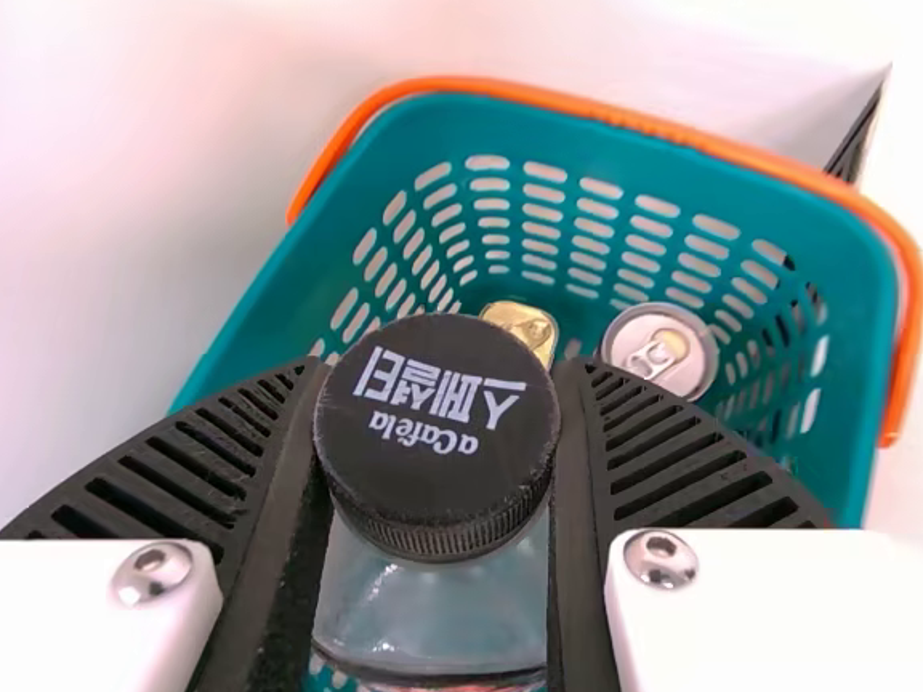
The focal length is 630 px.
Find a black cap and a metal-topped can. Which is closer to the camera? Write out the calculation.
Black cap: at (435, 428), depth ≈ 9.9 cm
Metal-topped can: at (656, 340), depth ≈ 30.7 cm
Depths: 9.9 < 30.7
Closer: black cap
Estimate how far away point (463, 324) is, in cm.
11.2
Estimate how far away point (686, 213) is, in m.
0.351
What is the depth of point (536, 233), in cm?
41.9
